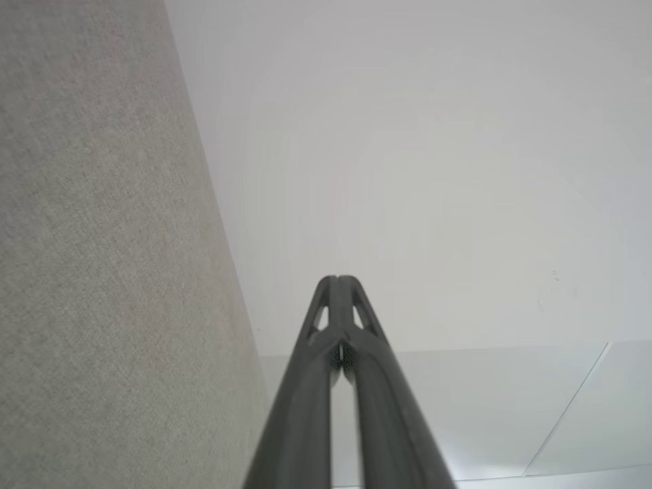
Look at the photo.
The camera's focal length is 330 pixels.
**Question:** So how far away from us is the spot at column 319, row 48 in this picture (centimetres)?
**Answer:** 45.5 centimetres

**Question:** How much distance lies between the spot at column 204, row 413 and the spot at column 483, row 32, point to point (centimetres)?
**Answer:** 55.6 centimetres

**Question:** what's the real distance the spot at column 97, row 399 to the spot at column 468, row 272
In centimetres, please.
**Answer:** 60.7 centimetres

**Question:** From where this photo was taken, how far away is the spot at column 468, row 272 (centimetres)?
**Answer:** 64.1 centimetres

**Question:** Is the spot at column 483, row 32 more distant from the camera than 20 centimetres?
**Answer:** yes

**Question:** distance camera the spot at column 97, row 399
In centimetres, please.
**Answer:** 19.5 centimetres

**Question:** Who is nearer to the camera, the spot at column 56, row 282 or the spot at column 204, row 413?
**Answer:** the spot at column 56, row 282

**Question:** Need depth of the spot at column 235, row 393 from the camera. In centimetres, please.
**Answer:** 43.4 centimetres

